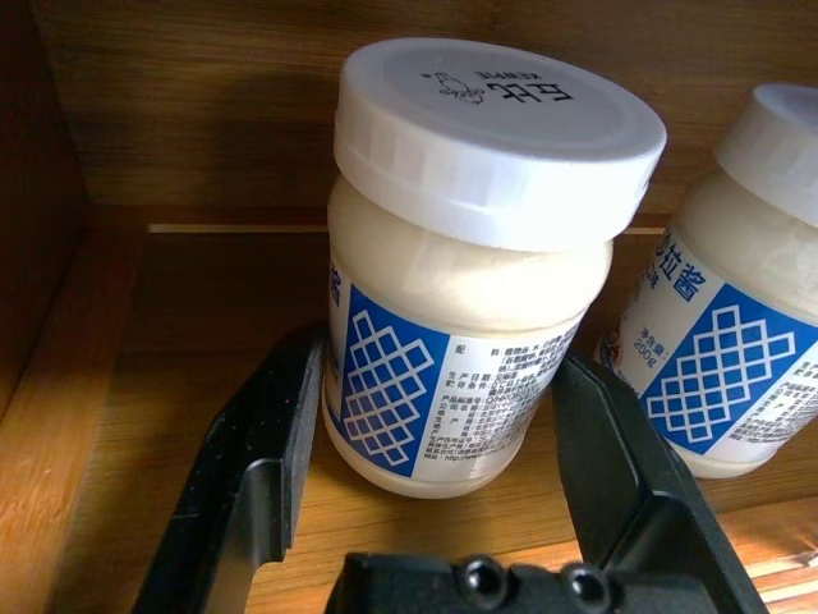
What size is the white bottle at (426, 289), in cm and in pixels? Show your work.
Real size: about 9.5 cm
Opposite edges: (353, 466), (526, 53)
Size in the image = sqrt((526 - 353)^2 + (466 - 53)^2) = 448 px
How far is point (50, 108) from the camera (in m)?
0.156
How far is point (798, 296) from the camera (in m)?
0.100
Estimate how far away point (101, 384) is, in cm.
13.6
